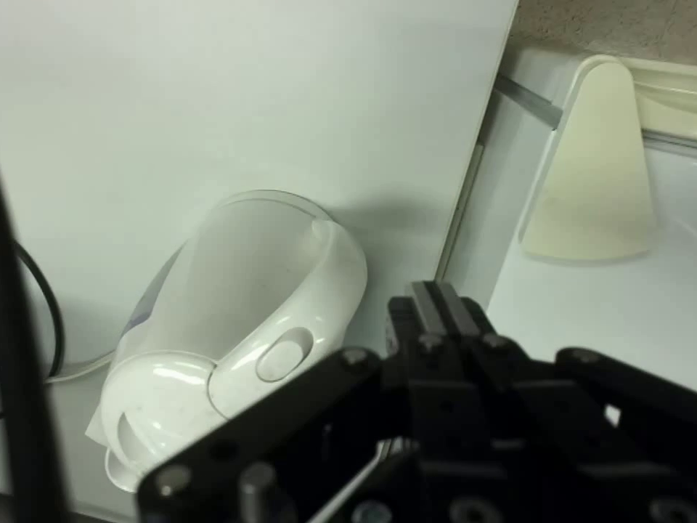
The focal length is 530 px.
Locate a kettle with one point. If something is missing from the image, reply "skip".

(246, 268)

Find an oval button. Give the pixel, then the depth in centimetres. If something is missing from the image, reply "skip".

(282, 358), 26 centimeters

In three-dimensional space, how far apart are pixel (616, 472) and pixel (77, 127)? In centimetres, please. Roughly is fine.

49

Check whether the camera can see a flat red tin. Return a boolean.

false

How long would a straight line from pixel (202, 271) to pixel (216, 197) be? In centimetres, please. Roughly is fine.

16

